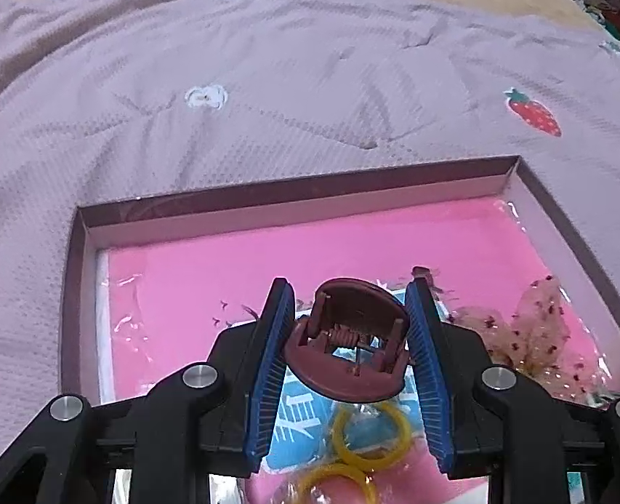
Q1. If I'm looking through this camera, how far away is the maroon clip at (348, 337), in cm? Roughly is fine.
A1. Depth: 12 centimeters.

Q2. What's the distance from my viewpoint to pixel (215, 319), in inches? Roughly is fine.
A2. 9 inches, roughly.

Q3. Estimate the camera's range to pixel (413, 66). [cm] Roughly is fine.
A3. Maybe 41 centimeters.

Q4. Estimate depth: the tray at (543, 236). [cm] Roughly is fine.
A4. Around 29 centimeters.

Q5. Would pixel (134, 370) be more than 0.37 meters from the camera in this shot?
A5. no

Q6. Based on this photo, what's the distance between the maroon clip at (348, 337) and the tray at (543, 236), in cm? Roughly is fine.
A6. Looks like 23 centimeters.

